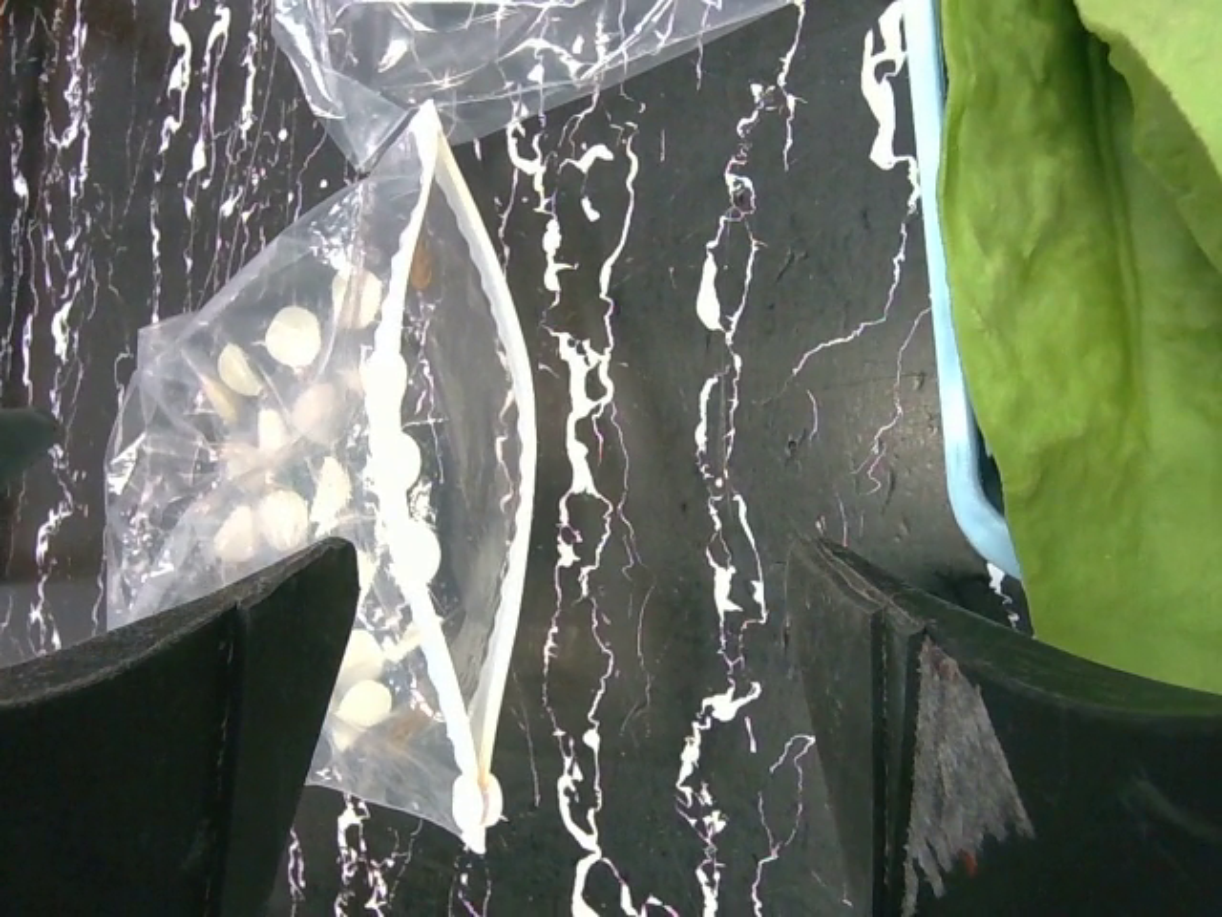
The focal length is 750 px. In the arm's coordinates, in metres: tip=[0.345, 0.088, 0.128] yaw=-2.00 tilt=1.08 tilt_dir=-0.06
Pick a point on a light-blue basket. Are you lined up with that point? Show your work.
Light-blue basket: pixel (982, 520)
Where the gripper would land if it went straight down: (773, 542)
Gap right in the picture ≈ 0.071 m
Gap up in the picture ≈ 0.006 m
Picture right, in the arm's axes = (cos(yaw), sin(yaw)) = (cos(-2.00), sin(-2.00)) = (-0.416, -0.909)
Picture up, in the arm's axes = (-sin(yaw), cos(yaw)) = (0.909, -0.416)
Move = gap right × picture right + gap up × picture up = 0.071 × (-0.416, -0.909) + 0.006 × (0.909, -0.416) = (-0.024, -0.067) m
New position = tip + move = (0.345, 0.088) + (-0.024, -0.067) = (0.321, 0.021) m
Distance to move = √((-0.024)² + (-0.067)²) = 0.071 m
Lined up (within 0.02 m)? 0.071 ≥ 0.02, so no
